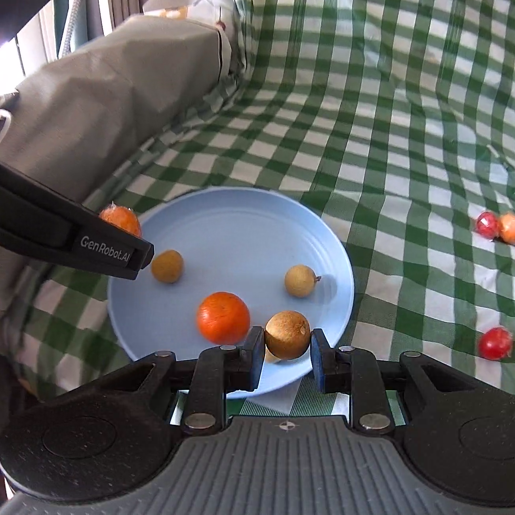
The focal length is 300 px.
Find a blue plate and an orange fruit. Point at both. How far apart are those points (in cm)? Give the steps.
Blue plate: pixel (239, 240), depth ≈ 27.1 cm
Orange fruit: pixel (223, 321), depth ≈ 19.7 cm
Offset in the image plane ≈ 6.1 cm
Depth offset = 27.1 - 19.7 = 7.4 cm
Straight-line distance = √(offset in the image plane² + depth offset²) = √(6.1² + 7.4²) = 9.6 cm
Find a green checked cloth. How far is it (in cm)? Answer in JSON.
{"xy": [404, 119], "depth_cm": 43.6}
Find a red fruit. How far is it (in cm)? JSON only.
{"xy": [496, 342], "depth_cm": 21.2}
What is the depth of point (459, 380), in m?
0.071
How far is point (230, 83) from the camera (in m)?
0.445
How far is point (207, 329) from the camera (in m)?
0.198
